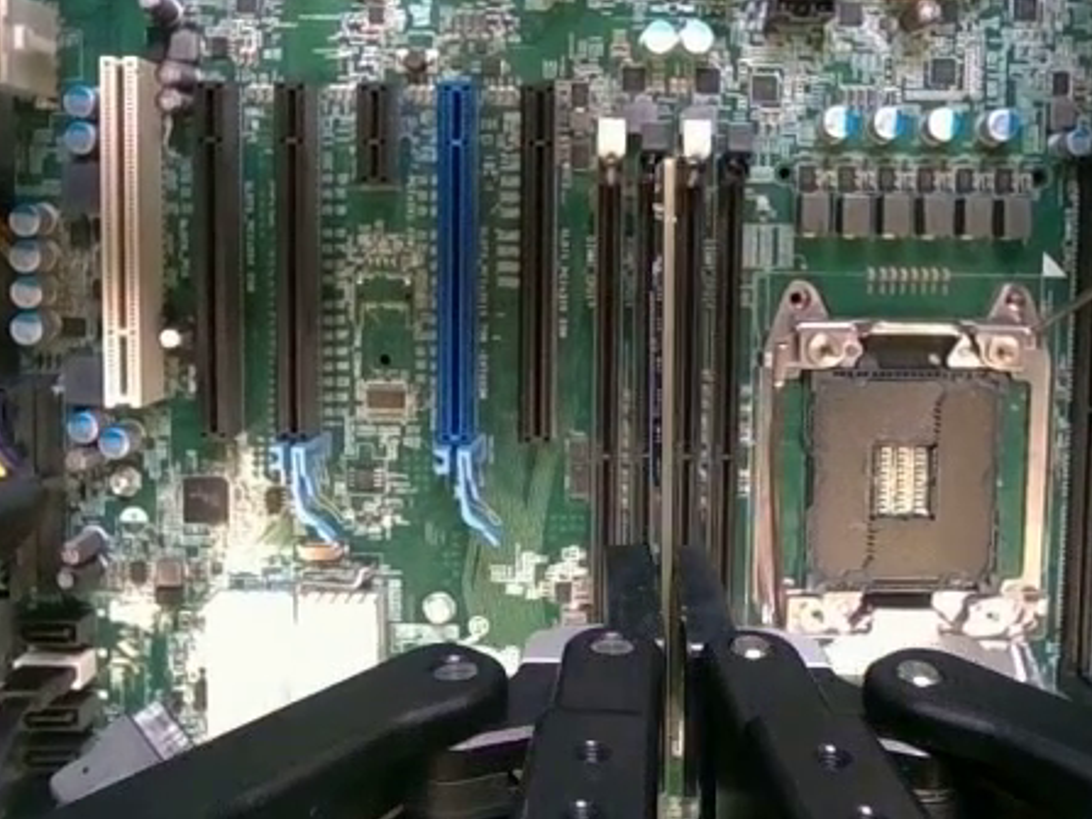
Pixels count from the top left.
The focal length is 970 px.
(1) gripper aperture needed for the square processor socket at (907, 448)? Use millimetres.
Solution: 48
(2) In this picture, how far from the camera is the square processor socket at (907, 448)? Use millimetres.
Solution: 249
